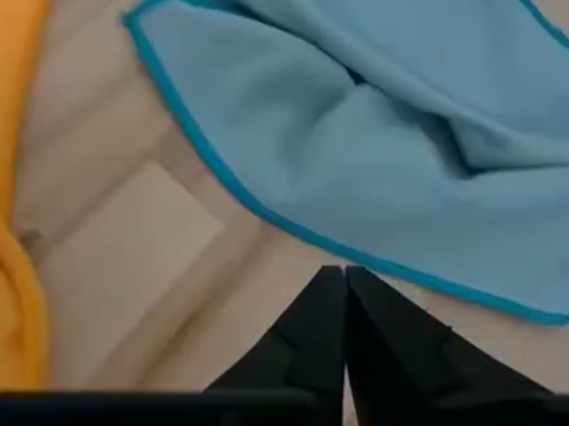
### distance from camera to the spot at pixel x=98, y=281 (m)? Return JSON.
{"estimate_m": 0.203}

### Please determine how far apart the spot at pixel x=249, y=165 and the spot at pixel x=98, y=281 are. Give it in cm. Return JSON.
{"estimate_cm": 7.6}

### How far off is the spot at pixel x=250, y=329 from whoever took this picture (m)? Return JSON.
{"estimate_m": 0.216}

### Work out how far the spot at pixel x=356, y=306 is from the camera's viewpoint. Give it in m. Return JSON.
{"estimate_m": 0.086}

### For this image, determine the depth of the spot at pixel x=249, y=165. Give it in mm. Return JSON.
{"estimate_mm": 224}

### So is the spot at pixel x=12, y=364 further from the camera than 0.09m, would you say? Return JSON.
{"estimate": true}

